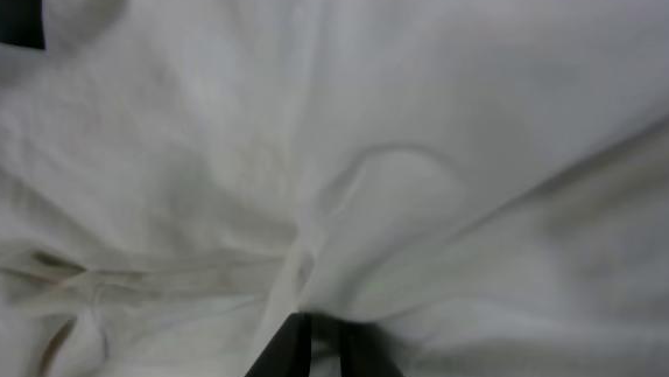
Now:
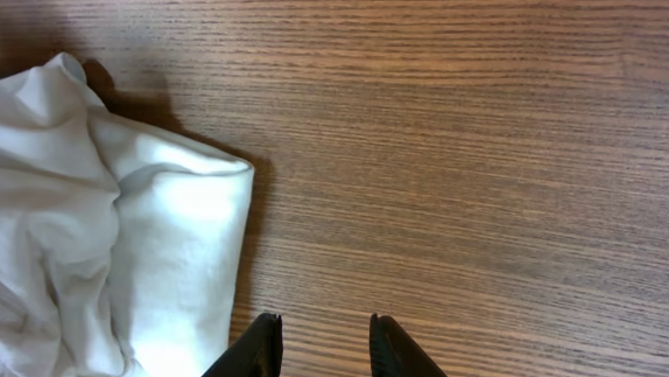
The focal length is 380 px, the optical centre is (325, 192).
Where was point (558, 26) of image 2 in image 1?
out of view
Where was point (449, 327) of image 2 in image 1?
out of view
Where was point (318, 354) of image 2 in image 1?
out of view
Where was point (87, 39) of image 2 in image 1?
out of view
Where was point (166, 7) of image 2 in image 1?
out of view
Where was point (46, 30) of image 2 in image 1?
out of view
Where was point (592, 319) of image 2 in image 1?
out of view
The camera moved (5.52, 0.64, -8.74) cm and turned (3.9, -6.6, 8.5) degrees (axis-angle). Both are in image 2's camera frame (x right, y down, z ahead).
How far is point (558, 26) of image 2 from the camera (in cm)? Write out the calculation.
Match in image 1: out of view, so can't triangulate
Depth ≈ 15.5 cm
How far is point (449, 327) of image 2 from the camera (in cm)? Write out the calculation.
Match in image 1: out of view, so can't triangulate
Depth ≈ 19.4 cm
